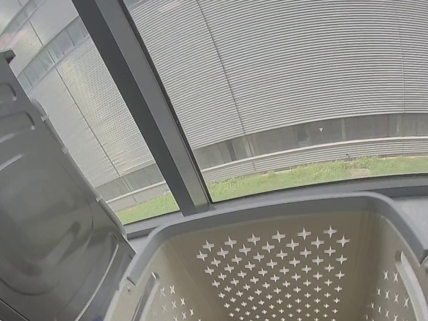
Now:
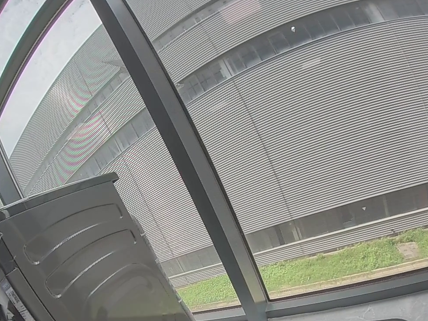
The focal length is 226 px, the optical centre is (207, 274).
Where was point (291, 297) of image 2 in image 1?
[235, 198]
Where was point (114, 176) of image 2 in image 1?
[9, 55]
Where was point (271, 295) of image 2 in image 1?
[214, 199]
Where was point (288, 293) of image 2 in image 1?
[233, 198]
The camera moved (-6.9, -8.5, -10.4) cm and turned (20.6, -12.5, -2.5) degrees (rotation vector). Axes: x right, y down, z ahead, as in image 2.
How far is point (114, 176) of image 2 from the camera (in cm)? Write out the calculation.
Match in image 1: (9, 55)
Lens distortion: too large to triangulate
Estimated depth ~ 61.1 cm
